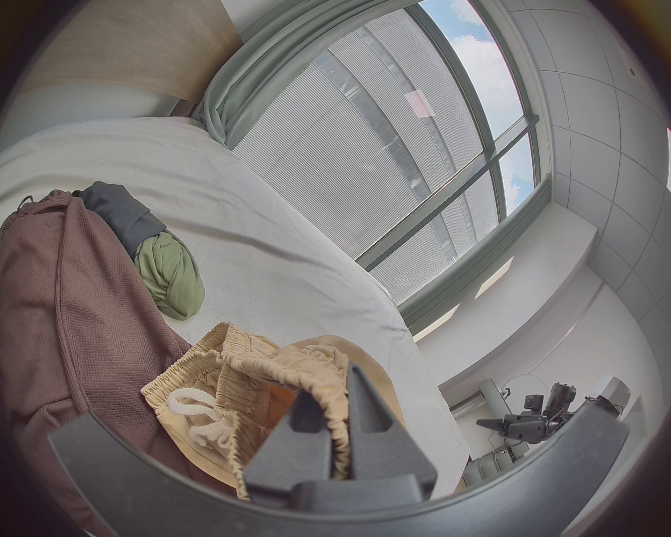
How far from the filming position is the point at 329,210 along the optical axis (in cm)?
129.0

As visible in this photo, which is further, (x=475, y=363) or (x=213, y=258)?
(x=475, y=363)

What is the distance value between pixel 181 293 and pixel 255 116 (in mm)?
1027

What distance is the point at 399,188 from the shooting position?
1.309 m

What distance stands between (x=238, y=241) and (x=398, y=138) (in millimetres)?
1267

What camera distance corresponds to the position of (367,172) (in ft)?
3.881

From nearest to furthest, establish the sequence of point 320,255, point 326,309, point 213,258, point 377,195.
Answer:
point 213,258 < point 326,309 < point 320,255 < point 377,195

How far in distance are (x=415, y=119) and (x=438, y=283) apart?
4.926 feet

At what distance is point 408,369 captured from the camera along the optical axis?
72.9 cm

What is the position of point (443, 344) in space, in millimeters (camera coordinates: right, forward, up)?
(1201, 1751, -851)

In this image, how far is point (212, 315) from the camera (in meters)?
0.245

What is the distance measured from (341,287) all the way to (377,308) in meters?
0.339

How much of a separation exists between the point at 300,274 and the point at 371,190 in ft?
3.295

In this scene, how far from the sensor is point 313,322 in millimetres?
447

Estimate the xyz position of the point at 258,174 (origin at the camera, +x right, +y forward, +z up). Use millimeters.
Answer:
(-488, 1013, 594)

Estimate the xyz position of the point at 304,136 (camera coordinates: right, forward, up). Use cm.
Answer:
(-18.8, 95.6, 80.8)

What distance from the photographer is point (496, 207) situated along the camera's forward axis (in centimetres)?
153.2

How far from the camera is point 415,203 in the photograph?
141.3 cm

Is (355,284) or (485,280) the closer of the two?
(355,284)

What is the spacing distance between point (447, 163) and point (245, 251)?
165.2 cm

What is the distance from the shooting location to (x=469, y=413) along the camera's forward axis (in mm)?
1418

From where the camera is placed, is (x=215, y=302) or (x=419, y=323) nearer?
(x=215, y=302)

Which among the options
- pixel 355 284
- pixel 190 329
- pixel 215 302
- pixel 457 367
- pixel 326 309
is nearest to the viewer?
pixel 190 329
